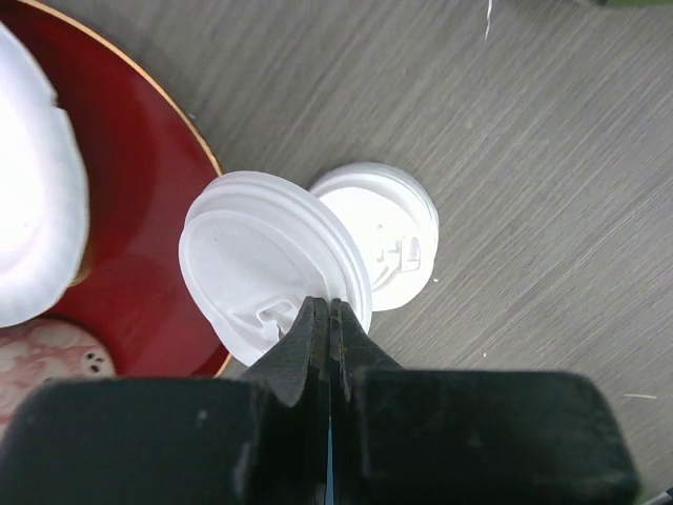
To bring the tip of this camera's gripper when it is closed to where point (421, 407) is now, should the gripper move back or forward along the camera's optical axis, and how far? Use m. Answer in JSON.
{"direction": "back", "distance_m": 0.117}

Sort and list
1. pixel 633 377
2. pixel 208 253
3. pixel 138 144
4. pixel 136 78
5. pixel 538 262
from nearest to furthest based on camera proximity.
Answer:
1. pixel 208 253
2. pixel 136 78
3. pixel 138 144
4. pixel 538 262
5. pixel 633 377

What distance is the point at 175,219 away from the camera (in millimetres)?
268

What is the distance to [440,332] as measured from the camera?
0.297 meters

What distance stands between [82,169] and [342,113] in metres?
0.144

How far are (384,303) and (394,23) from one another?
159 millimetres

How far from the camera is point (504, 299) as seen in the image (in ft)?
0.927

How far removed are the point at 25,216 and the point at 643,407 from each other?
44.9 cm

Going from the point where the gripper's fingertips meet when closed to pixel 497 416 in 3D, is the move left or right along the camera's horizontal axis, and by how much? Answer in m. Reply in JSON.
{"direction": "right", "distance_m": 0.016}

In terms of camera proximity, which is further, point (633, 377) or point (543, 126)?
point (633, 377)

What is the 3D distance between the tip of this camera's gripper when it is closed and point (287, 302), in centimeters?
1.9

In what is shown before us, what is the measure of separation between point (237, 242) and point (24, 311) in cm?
18.9

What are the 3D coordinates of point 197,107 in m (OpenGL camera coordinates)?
(-0.083, 0.087, -0.244)

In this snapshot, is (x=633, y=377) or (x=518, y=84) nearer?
(x=518, y=84)

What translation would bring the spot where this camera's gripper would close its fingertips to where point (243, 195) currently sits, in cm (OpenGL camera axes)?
(-3.1, 4.0, -0.1)

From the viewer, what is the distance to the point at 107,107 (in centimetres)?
23.8

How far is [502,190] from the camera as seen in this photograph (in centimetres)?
25.3

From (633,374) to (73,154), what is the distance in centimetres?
39.2

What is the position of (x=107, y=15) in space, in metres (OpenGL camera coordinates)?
(-0.127, 0.133, -0.226)

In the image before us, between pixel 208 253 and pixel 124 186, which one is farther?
pixel 124 186

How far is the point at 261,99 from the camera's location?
240mm

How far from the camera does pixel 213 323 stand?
0.178 m

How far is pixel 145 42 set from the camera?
9.08 inches

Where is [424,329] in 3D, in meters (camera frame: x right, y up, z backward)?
(0.062, -0.054, -0.296)

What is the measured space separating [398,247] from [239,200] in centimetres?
11.5

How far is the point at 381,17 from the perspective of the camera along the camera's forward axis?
0.220 m

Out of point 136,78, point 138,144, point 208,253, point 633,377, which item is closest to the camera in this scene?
point 208,253
